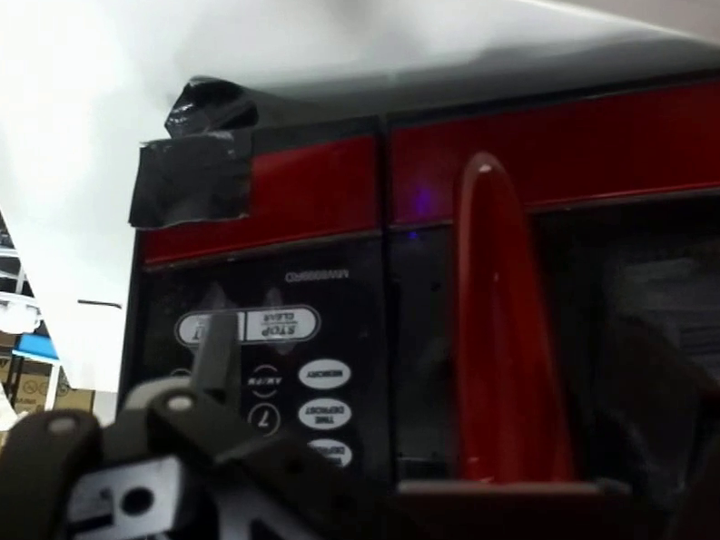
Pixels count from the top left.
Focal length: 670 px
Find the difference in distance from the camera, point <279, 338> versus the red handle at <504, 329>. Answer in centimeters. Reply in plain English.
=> Point <279, 338> is 4 cm farther back.
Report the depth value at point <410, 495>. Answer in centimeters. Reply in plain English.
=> 10 cm or so.
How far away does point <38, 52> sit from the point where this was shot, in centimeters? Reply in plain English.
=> 25 cm.
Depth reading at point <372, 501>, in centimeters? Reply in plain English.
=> The depth is 9 cm.
